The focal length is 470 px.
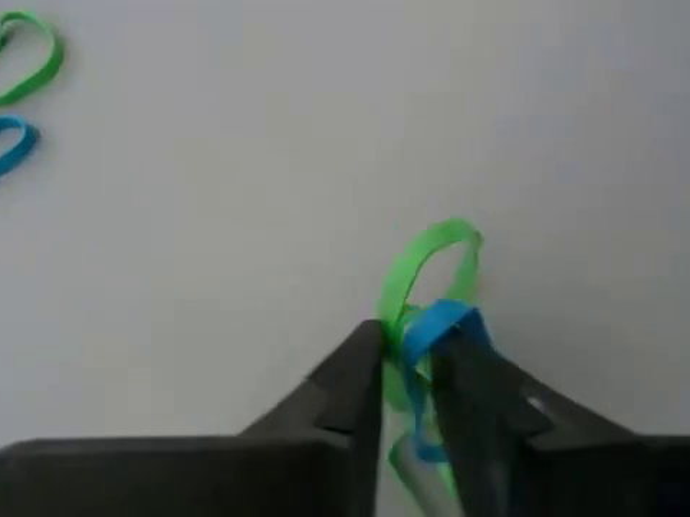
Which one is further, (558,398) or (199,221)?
(199,221)

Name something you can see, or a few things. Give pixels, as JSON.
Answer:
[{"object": "green band", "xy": [429, 266]}, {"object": "blue band", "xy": [444, 323]}]

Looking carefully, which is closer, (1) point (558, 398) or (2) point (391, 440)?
(1) point (558, 398)

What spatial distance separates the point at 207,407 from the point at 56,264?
8.5cm

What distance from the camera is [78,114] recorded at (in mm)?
197

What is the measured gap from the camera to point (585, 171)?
167mm

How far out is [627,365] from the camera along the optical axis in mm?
157

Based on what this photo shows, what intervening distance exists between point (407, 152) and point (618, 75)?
8.4 centimetres

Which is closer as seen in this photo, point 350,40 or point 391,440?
point 391,440

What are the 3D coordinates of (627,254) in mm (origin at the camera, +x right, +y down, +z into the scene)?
(101, -1, 161)

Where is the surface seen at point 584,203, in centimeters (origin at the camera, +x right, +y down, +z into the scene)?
(8.7, -2.0, 16.5)

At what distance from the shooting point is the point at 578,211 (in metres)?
0.165

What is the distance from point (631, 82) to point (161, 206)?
0.609ft

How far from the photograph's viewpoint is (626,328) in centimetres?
15.8

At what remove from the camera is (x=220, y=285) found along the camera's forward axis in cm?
17.9

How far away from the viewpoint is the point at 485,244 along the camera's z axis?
0.168m

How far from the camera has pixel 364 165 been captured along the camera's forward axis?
17.8cm

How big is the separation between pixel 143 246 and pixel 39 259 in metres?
0.044
